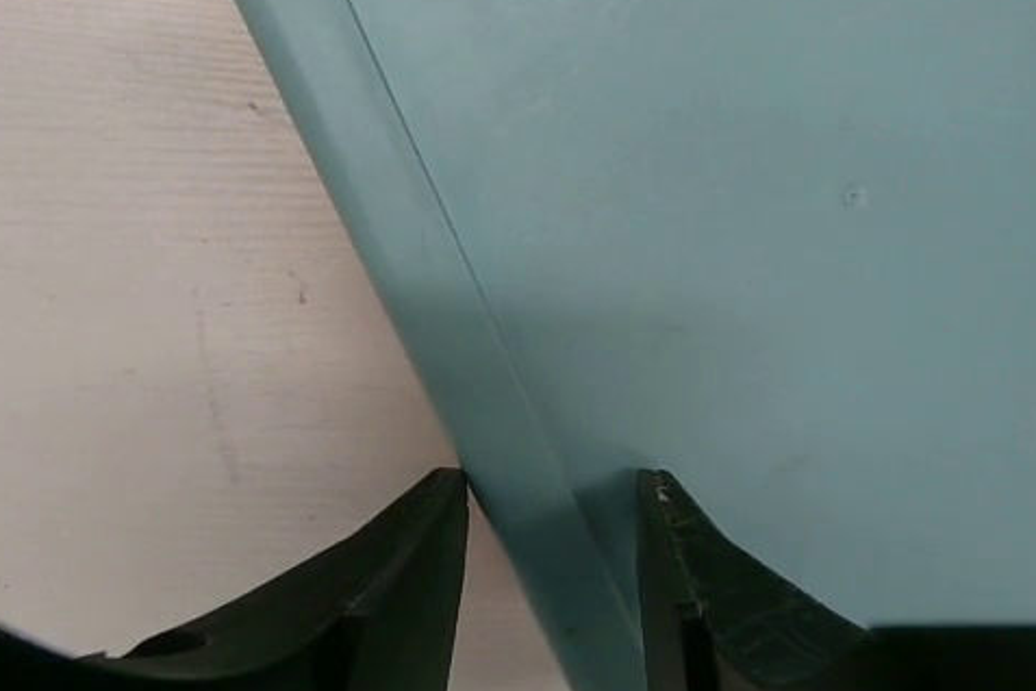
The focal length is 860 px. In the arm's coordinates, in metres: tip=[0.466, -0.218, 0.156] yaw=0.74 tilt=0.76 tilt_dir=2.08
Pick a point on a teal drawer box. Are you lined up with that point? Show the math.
Teal drawer box: pixel (843, 194)
Going straight down, the gripper lands at: (548, 488)
Offset right in the image ≈ 0.052 m
Offset up in the image ≈ 0.050 m
Image right, in the arm's axes = (cos(yaw), sin(yaw)) = (cos(0.74), sin(0.74)) = (0.738, 0.674)
Image up, in the arm's axes = (-sin(yaw), cos(yaw)) = (-0.674, 0.738)
Move = offset right × image right + offset up × image up = 0.052 × (0.738, 0.674) + 0.050 × (-0.674, 0.738) = (0.005, 0.072) m
Target = tip + move = (0.466, -0.218) + (0.005, 0.072) = (0.471, -0.146) m
Length of the move = √(0.005² + 0.072²) = 0.072 m
Lined up (within 0.02 m)? 0.072 ≥ 0.02, so no
